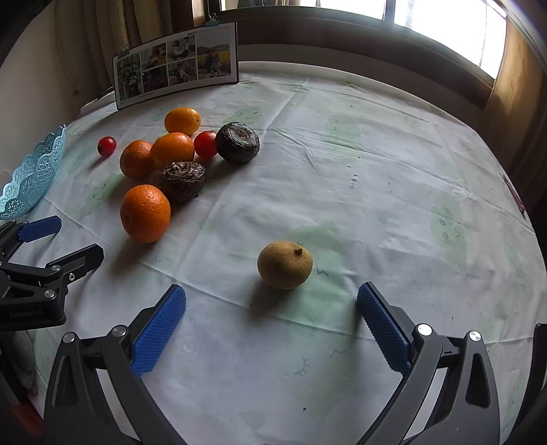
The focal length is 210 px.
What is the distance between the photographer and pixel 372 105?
28.0 cm

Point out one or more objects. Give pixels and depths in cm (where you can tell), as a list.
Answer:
- small tan fruit [284,264]: 10.0 cm
- blue lattice basket [34,175]
- lone red tomato [107,146]: 19.9 cm
- photo card [176,68]: 30.6 cm

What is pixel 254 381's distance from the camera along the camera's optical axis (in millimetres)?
84

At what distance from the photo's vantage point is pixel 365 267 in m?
0.119

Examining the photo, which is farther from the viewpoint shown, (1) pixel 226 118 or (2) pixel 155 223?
(1) pixel 226 118

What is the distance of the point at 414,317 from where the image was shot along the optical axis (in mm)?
98

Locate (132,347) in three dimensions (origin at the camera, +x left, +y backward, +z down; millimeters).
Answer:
(52, -55, 46)

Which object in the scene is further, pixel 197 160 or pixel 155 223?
pixel 197 160

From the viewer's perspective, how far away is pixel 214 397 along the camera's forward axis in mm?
77

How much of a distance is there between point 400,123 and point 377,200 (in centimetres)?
19.9

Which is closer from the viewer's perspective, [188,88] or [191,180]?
[191,180]

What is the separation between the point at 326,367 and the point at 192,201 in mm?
144

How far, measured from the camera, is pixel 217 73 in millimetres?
325

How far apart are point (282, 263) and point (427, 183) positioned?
17.8cm

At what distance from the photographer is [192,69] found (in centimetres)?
31.2

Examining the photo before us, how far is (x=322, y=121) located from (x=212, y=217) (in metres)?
0.181

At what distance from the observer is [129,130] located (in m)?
0.247

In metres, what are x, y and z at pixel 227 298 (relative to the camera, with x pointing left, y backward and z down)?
(0.025, -0.111, 0.041)
